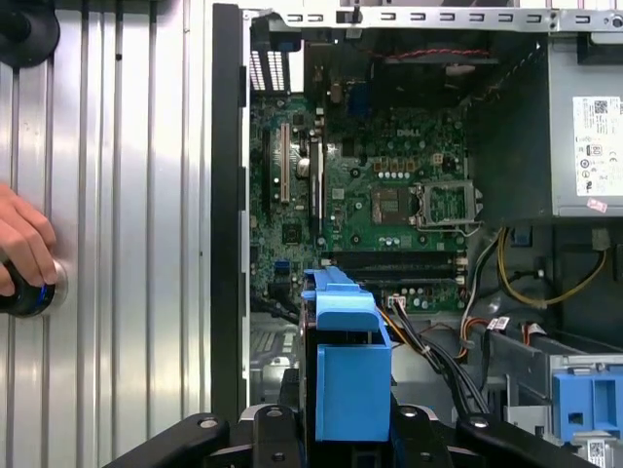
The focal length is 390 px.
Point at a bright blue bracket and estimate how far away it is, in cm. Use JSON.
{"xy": [353, 379], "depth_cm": 10.7}
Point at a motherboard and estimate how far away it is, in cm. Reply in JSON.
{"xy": [366, 194], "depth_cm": 43.5}
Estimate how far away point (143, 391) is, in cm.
44.1
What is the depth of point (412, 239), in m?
0.433
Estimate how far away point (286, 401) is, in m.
0.128
